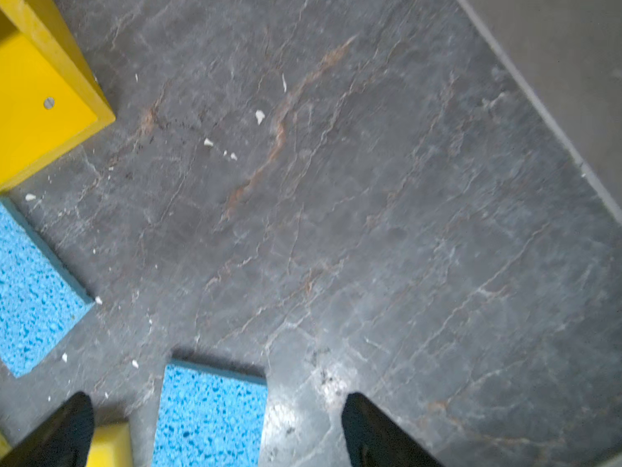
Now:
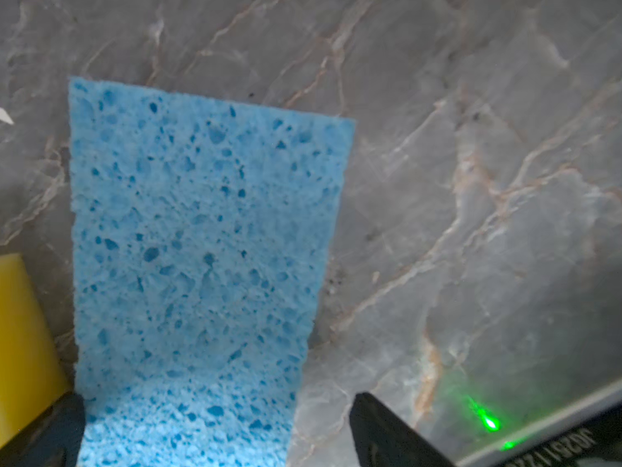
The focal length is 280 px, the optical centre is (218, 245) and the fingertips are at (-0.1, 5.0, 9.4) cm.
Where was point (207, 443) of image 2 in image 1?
out of view
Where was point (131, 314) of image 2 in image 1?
[174, 462]
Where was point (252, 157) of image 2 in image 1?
[228, 398]
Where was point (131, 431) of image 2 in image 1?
out of view
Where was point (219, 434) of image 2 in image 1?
out of view
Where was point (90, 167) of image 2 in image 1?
[168, 396]
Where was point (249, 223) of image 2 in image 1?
[227, 425]
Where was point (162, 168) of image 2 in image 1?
[193, 399]
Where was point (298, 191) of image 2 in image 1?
[247, 413]
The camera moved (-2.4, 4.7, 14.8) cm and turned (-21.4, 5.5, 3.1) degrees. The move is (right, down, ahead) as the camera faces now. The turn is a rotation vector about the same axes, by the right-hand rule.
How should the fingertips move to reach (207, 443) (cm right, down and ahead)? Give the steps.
In image 1: out of view, so can't triangulate
Estimated depth ≈ 9.5 cm
Right of the camera ≈ -0.4 cm
Down from the camera ≈ 6.3 cm
Offset = (right, down, depth) - fingertips = (-0.4, 6.3, 9.5) - (-0.1, 5.0, 9.4) = (-0.3, 1.3, 0.1) cm
If I closed now, would that point be between the fingertips? maybe
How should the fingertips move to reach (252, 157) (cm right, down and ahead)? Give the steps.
In image 1: (228, 398)
Lens distortion: small, but non-square pixels can throw off triangulation
Estimated depth ≈ 7.5 cm
Right of the camera ≈ 0.9 cm
Down from the camera ≈ -2.2 cm
Offset = (right, down, depth) - fingertips = (0.9, -2.2, 7.5) - (-0.1, 5.0, 9.4) = (1.0, -7.2, -1.9) cm
If I closed now, would that point be between the fingertips? no
